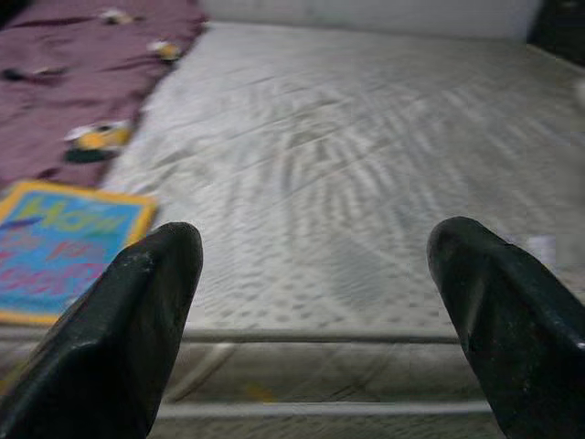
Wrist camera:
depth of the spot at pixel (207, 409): 335 mm
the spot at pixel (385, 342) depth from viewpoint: 335 mm
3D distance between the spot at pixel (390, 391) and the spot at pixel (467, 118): 625 mm
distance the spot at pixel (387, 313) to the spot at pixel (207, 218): 234 mm
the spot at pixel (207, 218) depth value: 448 mm
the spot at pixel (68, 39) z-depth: 878 mm
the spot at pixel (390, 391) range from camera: 337 mm
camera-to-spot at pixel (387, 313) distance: 353 mm
